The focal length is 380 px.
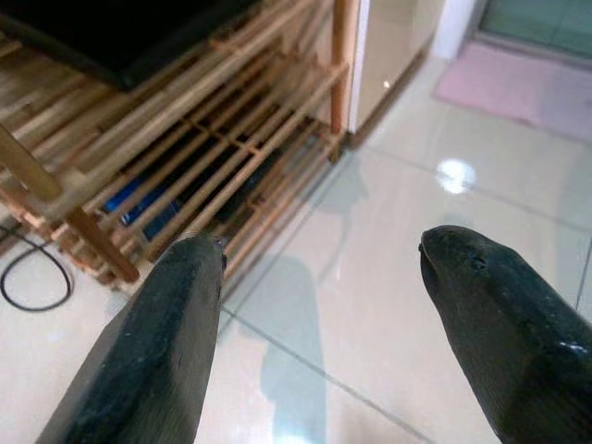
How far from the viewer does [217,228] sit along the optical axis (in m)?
0.77

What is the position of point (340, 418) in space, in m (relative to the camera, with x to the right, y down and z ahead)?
(0.083, 0.346, 0.657)

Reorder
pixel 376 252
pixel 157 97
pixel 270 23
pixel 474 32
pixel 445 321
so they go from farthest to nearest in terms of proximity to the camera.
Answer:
pixel 474 32 > pixel 376 252 > pixel 270 23 > pixel 157 97 > pixel 445 321

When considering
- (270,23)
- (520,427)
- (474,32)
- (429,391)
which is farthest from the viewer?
(474,32)

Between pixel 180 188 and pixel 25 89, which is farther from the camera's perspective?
pixel 180 188

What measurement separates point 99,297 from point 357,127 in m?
0.72

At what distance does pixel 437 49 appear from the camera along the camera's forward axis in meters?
1.17

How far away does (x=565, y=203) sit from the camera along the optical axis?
0.87 metres

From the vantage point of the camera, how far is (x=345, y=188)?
0.94 m

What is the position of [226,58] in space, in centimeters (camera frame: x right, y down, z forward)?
(-9.1, -21.9, 48.9)

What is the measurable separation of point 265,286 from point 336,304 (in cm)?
15.7

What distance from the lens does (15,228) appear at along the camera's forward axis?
89.2 centimetres

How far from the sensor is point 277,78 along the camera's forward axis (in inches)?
29.55

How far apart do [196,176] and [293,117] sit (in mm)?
218

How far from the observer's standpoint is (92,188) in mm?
377

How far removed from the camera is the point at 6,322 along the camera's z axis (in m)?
0.80

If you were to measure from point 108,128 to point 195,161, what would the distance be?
240 millimetres

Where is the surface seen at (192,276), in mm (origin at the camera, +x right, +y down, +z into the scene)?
(-20, 10, 72)

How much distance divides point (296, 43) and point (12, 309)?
2.735ft

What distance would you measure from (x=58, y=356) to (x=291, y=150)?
2.098 ft

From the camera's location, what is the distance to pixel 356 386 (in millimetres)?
685

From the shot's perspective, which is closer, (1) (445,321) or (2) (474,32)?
(1) (445,321)

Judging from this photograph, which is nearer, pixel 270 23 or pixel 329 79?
pixel 270 23
